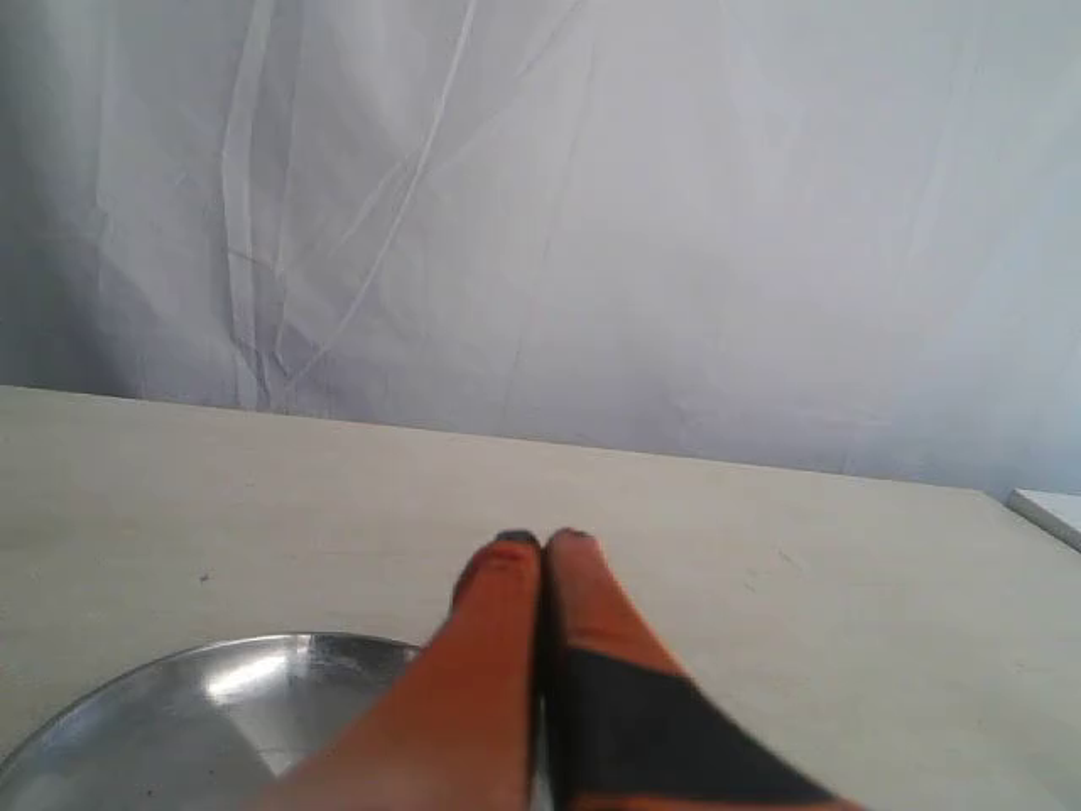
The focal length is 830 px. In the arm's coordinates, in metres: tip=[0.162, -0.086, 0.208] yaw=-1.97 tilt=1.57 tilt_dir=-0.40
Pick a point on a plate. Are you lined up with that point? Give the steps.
Plate: at (188, 712)
Spot straight below the gripper: below the picture
Error right in the picture ≈ -0.080 m
Error up in the picture ≈ 0.150 m
Picture right, in the arm's axes = (cos(yaw), sin(yaw)) = (cos(-1.97), sin(-1.97)) = (-0.389, -0.921)
Picture up, in the arm's axes = (-sin(yaw), cos(yaw)) = (0.921, -0.389)
Move = error right × picture right + error up × picture up = -0.080 × (-0.389, -0.921) + 0.150 × (0.921, -0.389) = (0.169, 0.015) m
Goal = tip + move = (0.162, -0.086) + (0.169, 0.015) = (0.331, -0.071) m
Distance to move = √(0.169² + 0.015²) = 0.170 m
Lined up (within 0.02 m)? 0.170 ≥ 0.02, so no
